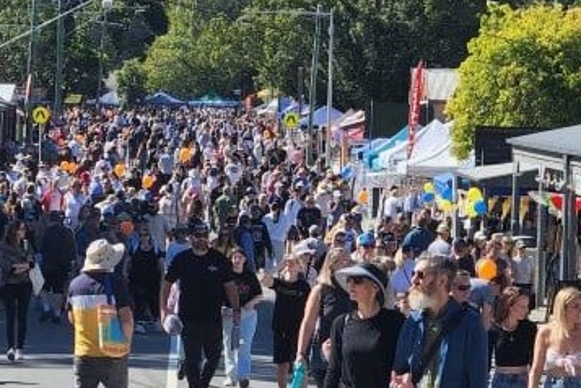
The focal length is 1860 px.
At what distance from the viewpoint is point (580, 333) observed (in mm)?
11790

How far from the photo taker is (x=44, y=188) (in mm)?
38200

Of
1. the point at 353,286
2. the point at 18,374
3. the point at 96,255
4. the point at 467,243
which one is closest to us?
the point at 353,286

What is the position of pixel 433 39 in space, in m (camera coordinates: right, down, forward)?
(5.68, -6.10, 73.45)

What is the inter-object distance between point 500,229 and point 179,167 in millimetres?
16130

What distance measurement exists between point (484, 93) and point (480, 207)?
39.0ft

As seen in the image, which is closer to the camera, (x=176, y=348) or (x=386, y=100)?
(x=176, y=348)

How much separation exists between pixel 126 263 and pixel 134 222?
3615 mm

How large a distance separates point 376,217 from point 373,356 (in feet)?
124

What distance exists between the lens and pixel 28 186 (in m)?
38.6

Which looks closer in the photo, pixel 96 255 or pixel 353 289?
pixel 353 289

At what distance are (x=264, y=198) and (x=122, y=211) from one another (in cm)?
987

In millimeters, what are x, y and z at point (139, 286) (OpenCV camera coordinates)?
(-2048, 1242, 25235)

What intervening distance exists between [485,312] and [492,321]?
1.28 m

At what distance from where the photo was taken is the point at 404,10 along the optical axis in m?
73.7

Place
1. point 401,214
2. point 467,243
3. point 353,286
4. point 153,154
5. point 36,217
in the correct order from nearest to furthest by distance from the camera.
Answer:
1. point 353,286
2. point 467,243
3. point 36,217
4. point 401,214
5. point 153,154

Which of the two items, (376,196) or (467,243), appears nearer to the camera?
(467,243)

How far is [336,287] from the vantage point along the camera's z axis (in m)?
13.6

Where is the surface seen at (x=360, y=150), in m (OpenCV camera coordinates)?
(2.04, -1.26, 54.23)

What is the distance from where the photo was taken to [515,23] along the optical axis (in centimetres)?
4666

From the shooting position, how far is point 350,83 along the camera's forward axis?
73800 mm

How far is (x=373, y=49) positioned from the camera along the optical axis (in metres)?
73.7

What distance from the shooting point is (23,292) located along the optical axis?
21297 mm
